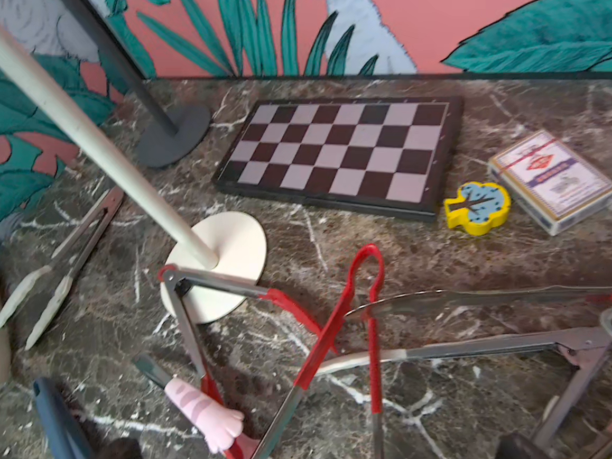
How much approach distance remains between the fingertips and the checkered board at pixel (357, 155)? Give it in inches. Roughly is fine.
13
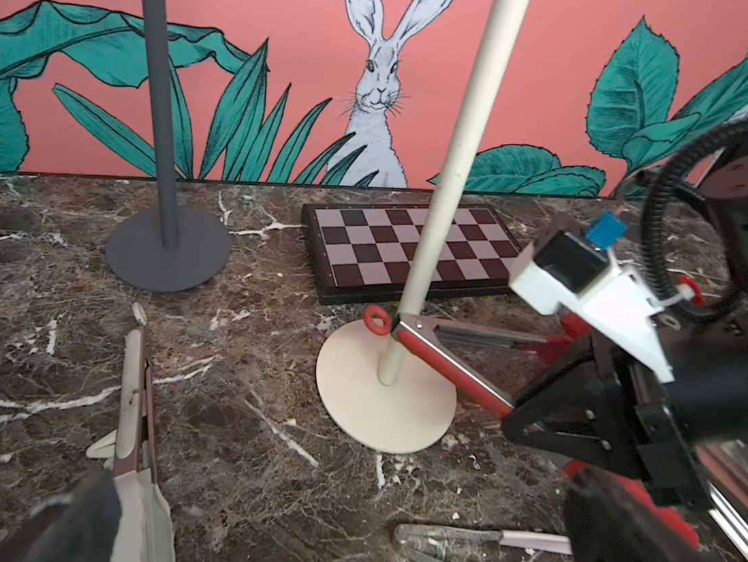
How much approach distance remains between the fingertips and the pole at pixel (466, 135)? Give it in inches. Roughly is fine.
9
